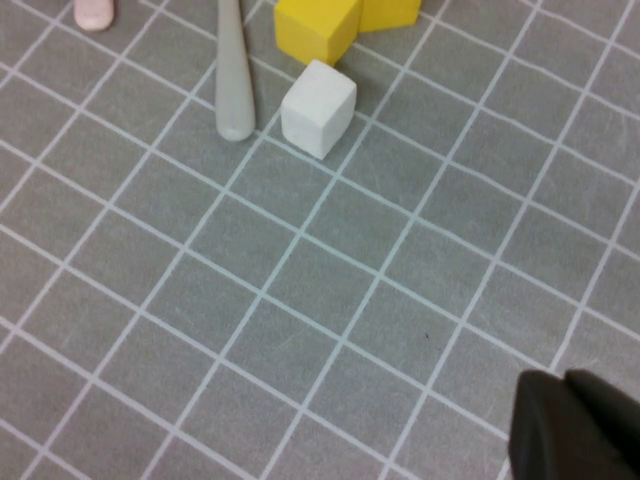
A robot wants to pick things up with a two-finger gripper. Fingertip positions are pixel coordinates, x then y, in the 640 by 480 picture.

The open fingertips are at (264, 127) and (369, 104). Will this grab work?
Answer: Yes

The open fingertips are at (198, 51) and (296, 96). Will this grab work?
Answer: No

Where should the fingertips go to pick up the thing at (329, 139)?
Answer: [[280, 96], [356, 144]]

